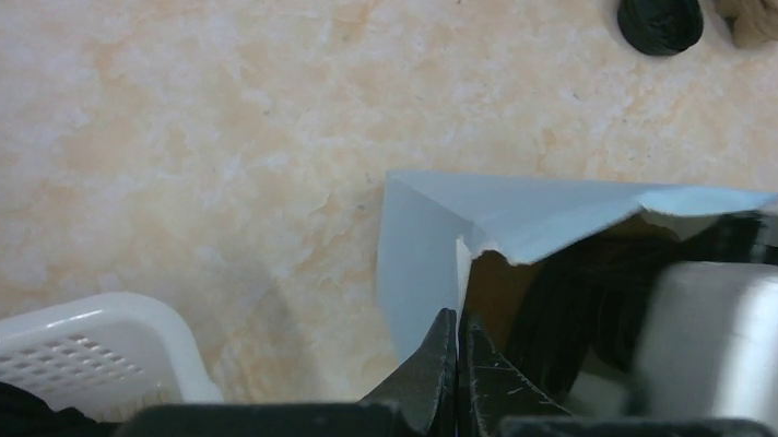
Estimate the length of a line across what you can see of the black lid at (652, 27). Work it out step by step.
Physical span: about 8.8 cm
Edges: (620, 27), (703, 27)
Apparent span = 703 - 620 = 83 px
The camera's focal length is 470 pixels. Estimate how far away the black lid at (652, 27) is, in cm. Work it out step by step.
Distance from the camera = focal length * physical span / apparent span = 470 * 8.8 / 83 = 49.8 cm
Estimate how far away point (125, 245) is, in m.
0.336
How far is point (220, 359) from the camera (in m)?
0.335
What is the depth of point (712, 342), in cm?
7.7
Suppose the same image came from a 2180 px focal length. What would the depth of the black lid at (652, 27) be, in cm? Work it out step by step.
Distance from the camera = focal length * physical span / apparent span = 2180 * 8.8 / 83 = 231.1 cm
